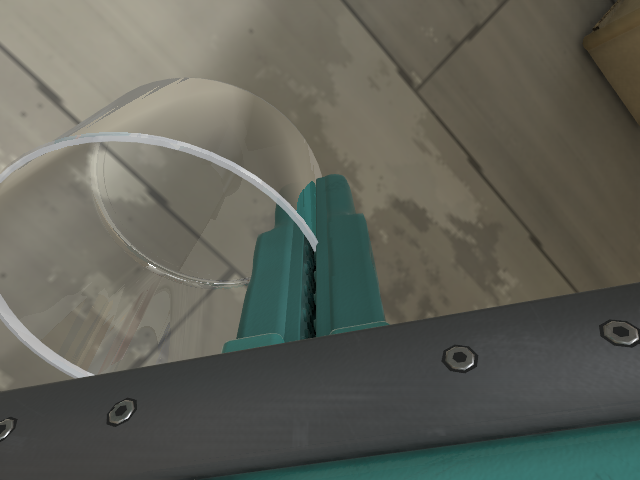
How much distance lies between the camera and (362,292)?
9.2cm

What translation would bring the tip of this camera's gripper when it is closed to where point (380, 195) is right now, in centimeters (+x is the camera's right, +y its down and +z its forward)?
(3.7, -1.4, 10.3)

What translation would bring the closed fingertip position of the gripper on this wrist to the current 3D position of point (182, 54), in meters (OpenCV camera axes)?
(-0.071, -0.084, 0.070)

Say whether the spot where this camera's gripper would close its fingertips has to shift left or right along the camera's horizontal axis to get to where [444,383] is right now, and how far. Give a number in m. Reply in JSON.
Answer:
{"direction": "right", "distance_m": 0.017}

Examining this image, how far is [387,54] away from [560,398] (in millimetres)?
238

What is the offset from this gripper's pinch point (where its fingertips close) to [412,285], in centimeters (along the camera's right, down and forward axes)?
(5.8, 4.2, 11.3)

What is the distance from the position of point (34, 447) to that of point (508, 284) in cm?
27.6

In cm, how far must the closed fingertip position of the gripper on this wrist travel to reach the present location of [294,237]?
3.7

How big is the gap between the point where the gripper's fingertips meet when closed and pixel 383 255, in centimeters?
11.6

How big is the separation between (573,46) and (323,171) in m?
0.192

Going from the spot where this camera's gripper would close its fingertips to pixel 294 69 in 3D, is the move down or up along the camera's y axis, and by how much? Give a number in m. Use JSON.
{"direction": "up", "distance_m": 0.082}

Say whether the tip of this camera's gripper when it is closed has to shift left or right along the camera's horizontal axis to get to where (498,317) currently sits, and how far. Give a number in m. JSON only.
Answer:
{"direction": "right", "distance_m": 0.027}

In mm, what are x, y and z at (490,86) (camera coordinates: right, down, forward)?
(108, -97, 269)

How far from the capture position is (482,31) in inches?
10.42

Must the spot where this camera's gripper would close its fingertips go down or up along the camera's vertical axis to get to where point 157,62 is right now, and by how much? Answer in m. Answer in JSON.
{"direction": "up", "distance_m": 0.079}

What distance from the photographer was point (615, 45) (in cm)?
26.6

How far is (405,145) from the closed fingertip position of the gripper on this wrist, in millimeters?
125

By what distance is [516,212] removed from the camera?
0.919ft

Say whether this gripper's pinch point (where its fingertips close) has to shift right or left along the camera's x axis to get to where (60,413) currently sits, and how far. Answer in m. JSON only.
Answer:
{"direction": "left", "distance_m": 0.040}

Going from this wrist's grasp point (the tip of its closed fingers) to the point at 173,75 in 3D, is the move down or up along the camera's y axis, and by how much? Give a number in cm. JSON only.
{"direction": "up", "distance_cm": 7.3}
